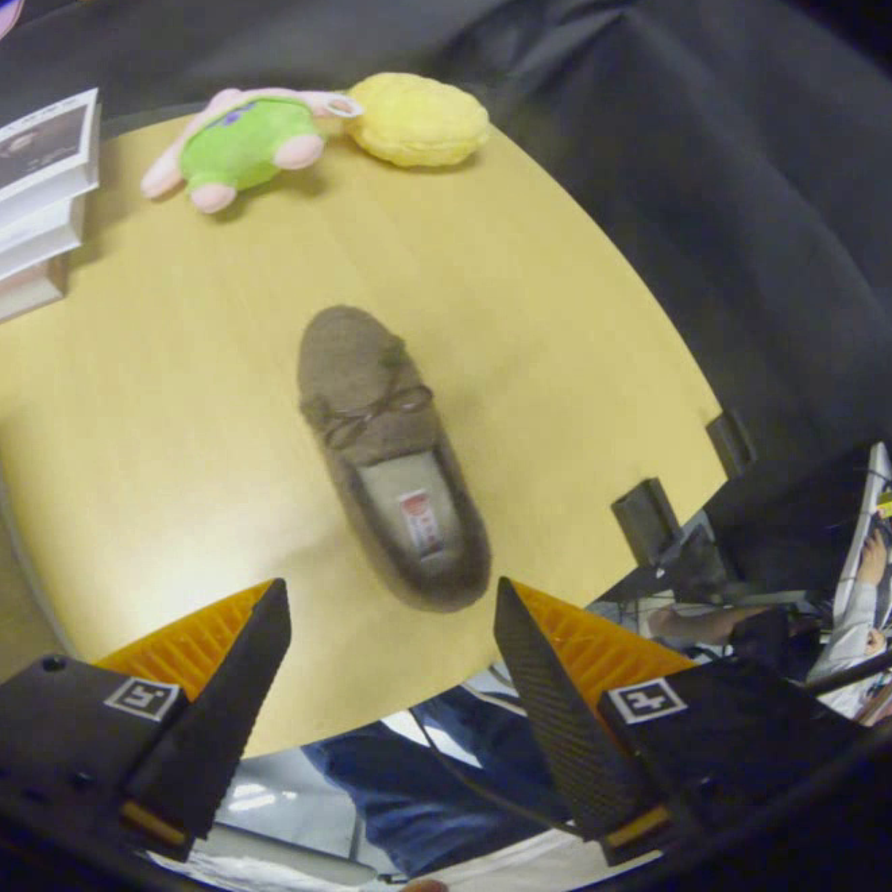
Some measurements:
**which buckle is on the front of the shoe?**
There's no buckle on the shoe; it has a lace tied in a bow.

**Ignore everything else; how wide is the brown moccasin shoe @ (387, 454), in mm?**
about 74 mm

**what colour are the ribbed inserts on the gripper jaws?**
They're orange.

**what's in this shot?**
A wrist-camera view of a tabletop with a shoe in the middle, two soft toys and a stack of books toward the far side, and the gripper's jaws in the foreground.

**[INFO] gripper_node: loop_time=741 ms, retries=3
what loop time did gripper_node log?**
It logged a loop time of 741 ms.

